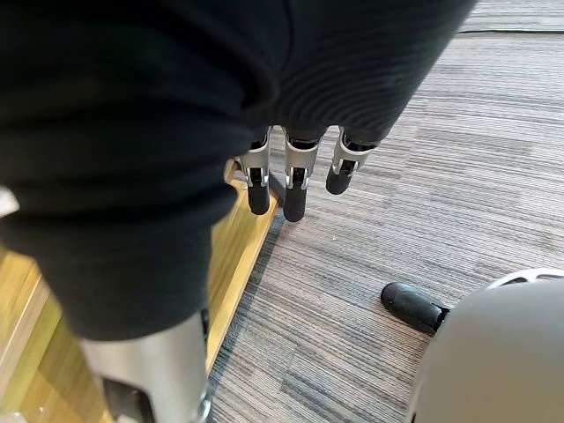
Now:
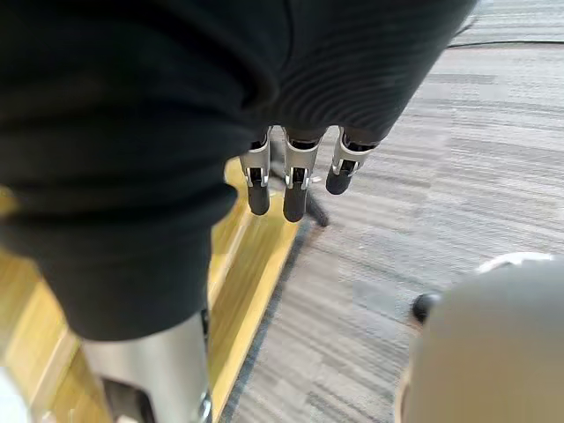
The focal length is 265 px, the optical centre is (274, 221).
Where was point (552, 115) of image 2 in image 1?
[519, 104]
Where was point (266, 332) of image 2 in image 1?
[241, 324]
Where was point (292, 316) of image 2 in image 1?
[266, 308]
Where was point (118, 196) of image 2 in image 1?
on the gripper
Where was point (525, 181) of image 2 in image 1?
[490, 171]
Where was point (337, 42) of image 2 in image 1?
on the gripper
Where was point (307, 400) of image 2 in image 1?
[281, 388]
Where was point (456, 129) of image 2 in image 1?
[426, 120]
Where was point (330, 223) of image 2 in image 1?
[305, 215]
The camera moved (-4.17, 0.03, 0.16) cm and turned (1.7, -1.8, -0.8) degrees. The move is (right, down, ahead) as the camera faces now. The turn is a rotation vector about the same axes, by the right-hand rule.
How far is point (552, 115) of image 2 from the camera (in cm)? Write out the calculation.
Match in image 1: (519, 104)
Lens distortion: too large to triangulate
Depth: about 51.3 cm
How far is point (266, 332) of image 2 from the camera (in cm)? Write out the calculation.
Match in image 1: (241, 324)
Lens distortion: small
Corrected for the turn = (241, 324) rotated by (-1.7, 1.8, 0.8) degrees = (248, 332)
Parallax in x = 248 - 266 = -18 px
Pixels from centre = 248 - 274 = -26 px
Depth = (focal length * move right - pixels from centre * move ahead) / parallax = (265 * (-4.17) - (-26) * 0.16) / (-18) = (-1105.05 - (-4.16)) / (-18) = -1100.89 / (-18) = 61.2 cm
